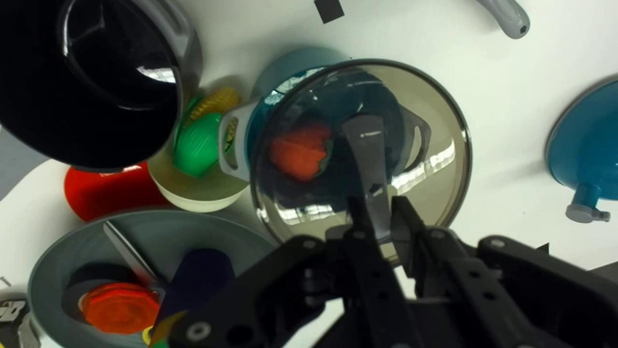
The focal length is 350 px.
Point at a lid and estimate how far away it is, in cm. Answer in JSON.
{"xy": [368, 112], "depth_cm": 17.3}
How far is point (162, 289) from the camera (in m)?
0.36
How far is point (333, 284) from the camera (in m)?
0.12
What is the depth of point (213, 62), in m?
0.28
